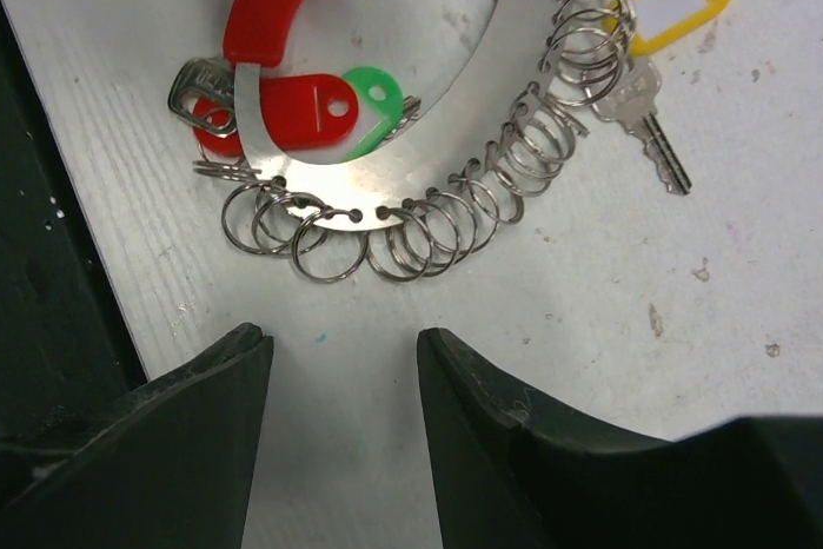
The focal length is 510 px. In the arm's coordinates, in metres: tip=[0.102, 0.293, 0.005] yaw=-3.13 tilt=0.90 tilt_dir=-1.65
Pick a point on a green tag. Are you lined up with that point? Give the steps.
Green tag: pixel (375, 85)
Going straight down, the gripper lands at: (339, 333)
Error right in the picture ≈ 0.011 m
Error up in the picture ≈ 0.076 m
Picture right, in the arm's axes = (cos(yaw), sin(yaw)) = (cos(-3.13), sin(-3.13)) = (-1.000, -0.012)
Picture up, in the arm's axes = (-sin(yaw), cos(yaw)) = (0.012, -1.000)
Move = error right · picture right + error up · picture up = 0.011 · (-1.000, -0.012) + 0.076 · (0.012, -1.000) = (-0.010, -0.076) m
Target = tip + move = (0.102, 0.293) + (-0.010, -0.076) = (0.092, 0.217) m
Length of the move = √((-0.010)² + (-0.076)²) = 0.077 m
Lined up (within 0.02 m)? 0.077 ≥ 0.02, so no
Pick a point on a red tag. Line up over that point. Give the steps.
Red tag: pixel (260, 40)
Going straight down, the gripper lands at: (339, 333)
Error right in the picture ≈ -0.023 m
Error up in the picture ≈ 0.084 m
Picture right, in the arm's axes = (cos(yaw), sin(yaw)) = (cos(-3.13), sin(-3.13)) = (-1.000, -0.012)
Picture up, in the arm's axes = (-sin(yaw), cos(yaw)) = (0.012, -1.000)
Move = error right · picture right + error up · picture up = -0.023 · (-1.000, -0.012) + 0.084 · (0.012, -1.000) = (0.024, -0.084) m
Target = tip + move = (0.102, 0.293) + (0.024, -0.084) = (0.126, 0.209) m
Length of the move = √(0.024² + (-0.084)²) = 0.087 m
Lined up before the move (within 0.02 m)? 0.087 ≥ 0.02, so no
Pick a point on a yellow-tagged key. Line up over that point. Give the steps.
Yellow-tagged key: pixel (676, 22)
Going straight down, the gripper lands at: (339, 333)
Error right in the picture ≈ 0.114 m
Error up in the picture ≈ 0.103 m
Picture right, in the arm's axes = (cos(yaw), sin(yaw)) = (cos(-3.13), sin(-3.13)) = (-1.000, -0.012)
Picture up, in the arm's axes = (-sin(yaw), cos(yaw)) = (0.012, -1.000)
Move = error right · picture right + error up · picture up = 0.114 · (-1.000, -0.012) + 0.103 · (0.012, -1.000) = (-0.113, -0.104) m
Target = tip + move = (0.102, 0.293) + (-0.113, -0.104) = (-0.011, 0.189) m
Length of the move = √((-0.113)² + (-0.104)²) = 0.154 m
Lined up before the move (within 0.02 m)? 0.154 ≥ 0.02, so no
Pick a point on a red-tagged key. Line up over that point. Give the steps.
Red-tagged key: pixel (309, 101)
Going straight down, the gripper lands at: (339, 333)
Error right in the picture ≈ -0.009 m
Error up in the picture ≈ 0.068 m
Picture right, in the arm's axes = (cos(yaw), sin(yaw)) = (cos(-3.13), sin(-3.13)) = (-1.000, -0.012)
Picture up, in the arm's axes = (-sin(yaw), cos(yaw)) = (0.012, -1.000)
Move = error right · picture right + error up · picture up = -0.009 · (-1.000, -0.012) + 0.068 · (0.012, -1.000) = (0.010, -0.068) m
Target = tip + move = (0.102, 0.293) + (0.010, -0.068) = (0.112, 0.225) m
Length of the move = √(0.010² + (-0.068)²) = 0.069 m
Lined up before the move (within 0.02 m)? 0.069 ≥ 0.02, so no
